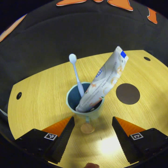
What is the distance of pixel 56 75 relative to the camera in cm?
39.7

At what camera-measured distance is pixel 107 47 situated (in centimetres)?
41.9

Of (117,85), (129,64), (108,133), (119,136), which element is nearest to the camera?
(119,136)

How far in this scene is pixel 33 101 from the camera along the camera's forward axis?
0.306m

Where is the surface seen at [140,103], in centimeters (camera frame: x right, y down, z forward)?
(20.4, 8.4, 20.7)

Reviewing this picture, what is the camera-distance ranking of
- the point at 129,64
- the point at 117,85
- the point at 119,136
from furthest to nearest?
the point at 129,64 → the point at 117,85 → the point at 119,136

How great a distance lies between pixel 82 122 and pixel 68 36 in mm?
433

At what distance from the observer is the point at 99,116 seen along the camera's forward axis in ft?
0.695

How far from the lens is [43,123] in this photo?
8.97 inches

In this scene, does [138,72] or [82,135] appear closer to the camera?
[82,135]

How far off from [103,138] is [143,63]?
0.511 meters

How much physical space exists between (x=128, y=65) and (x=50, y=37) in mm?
451

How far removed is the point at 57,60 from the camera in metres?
0.423

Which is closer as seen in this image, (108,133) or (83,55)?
(108,133)

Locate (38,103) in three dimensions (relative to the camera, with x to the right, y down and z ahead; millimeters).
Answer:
(-220, 100, 296)

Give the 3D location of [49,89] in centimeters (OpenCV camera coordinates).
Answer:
(-17.0, 2.8, 34.0)

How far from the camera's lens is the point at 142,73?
0.301 m

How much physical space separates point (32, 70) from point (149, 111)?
66.8 cm

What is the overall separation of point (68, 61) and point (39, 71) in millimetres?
214

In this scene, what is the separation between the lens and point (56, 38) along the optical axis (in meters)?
0.298

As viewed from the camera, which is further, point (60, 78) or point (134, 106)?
point (60, 78)

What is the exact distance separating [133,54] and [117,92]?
1.368 feet

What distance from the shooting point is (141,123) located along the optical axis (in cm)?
16.0
